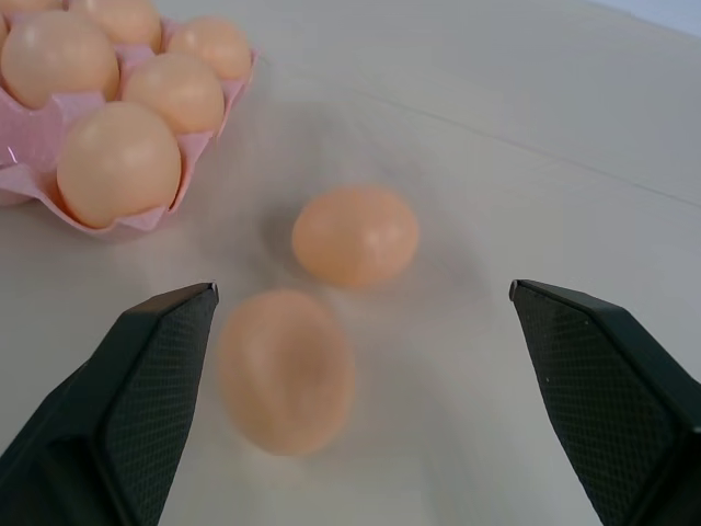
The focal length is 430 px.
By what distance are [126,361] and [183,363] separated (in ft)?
0.059

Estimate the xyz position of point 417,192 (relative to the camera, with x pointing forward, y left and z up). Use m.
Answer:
(0.196, -0.033, 0.032)

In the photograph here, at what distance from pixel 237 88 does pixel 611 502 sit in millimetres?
192

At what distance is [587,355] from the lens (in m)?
0.073

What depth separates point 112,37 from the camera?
0.553 ft

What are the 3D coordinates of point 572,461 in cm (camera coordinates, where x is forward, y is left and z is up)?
(7.7, -4.1, -3.6)

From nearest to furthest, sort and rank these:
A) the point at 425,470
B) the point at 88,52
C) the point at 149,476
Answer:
the point at 149,476 → the point at 425,470 → the point at 88,52

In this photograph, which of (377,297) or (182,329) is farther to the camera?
(377,297)

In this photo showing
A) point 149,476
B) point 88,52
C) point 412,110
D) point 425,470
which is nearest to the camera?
point 149,476

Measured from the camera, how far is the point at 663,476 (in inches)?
2.26

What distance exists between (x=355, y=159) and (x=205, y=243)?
8.1cm

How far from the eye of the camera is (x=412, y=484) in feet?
0.392

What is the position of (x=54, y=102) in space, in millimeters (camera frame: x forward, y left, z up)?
(149, 101, 56)

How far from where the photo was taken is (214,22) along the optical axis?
0.186 meters

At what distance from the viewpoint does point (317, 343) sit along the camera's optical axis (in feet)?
0.386

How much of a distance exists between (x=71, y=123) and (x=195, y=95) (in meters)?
0.044

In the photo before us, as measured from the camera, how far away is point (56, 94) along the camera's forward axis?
0.491ft

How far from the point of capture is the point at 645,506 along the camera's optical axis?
6.0cm

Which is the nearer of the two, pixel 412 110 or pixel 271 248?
pixel 271 248

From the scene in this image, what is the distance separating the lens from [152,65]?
16.1 centimetres

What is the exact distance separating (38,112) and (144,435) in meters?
0.140

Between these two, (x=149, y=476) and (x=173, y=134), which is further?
(x=173, y=134)

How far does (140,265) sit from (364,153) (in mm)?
110
